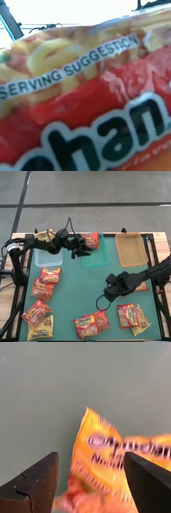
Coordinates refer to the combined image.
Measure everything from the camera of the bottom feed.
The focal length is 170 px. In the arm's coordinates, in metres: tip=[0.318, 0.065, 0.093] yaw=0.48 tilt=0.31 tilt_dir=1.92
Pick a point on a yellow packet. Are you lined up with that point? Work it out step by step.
Yellow packet: pixel (104, 456)
Going straight down, the gripper lands at: (87, 447)
Error right in the image ~ 0.016 m
Error up in the image ~ -0.007 m
Image right, in the arm's axes = (cos(yaw), sin(yaw)) = (cos(0.48), sin(0.48)) = (0.887, 0.462)
Image up, in the arm's axes = (-sin(yaw), cos(yaw)) = (-0.462, 0.887)
Move = error right * image right + error up * image up = 0.016 * (0.887, 0.462) + (-0.007) * (-0.462, 0.887) = (0.017, 0.001) m
New position = tip + move = (0.318, 0.065) + (0.017, 0.001) = (0.335, 0.066) m
Distance to move = sqrt(0.017**2 + 0.001**2) = 0.017 m
Lined up (within 0.02 m)? 0.017 < 0.02, so yes
